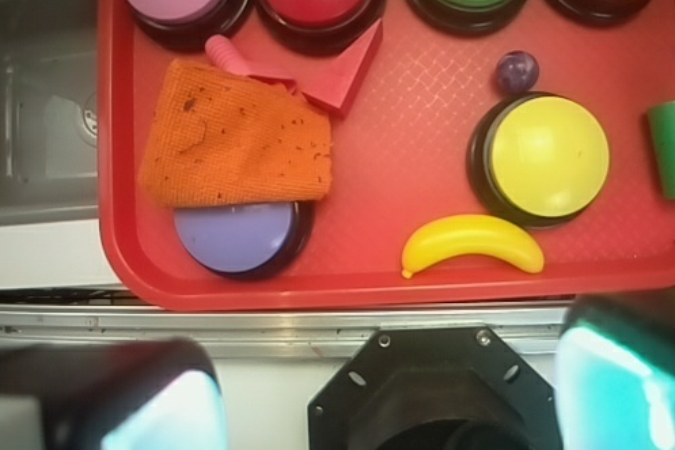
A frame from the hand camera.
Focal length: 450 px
Reading the picture as a north-up map, is the yellow button at pixel (548, 151) further south than the purple button at pixel (231, 239)? Answer: no
Which way should a wrist camera swing, right or left, to re-center its view from the yellow button at pixel (548, 151) to the purple button at pixel (231, 239)? Answer: left
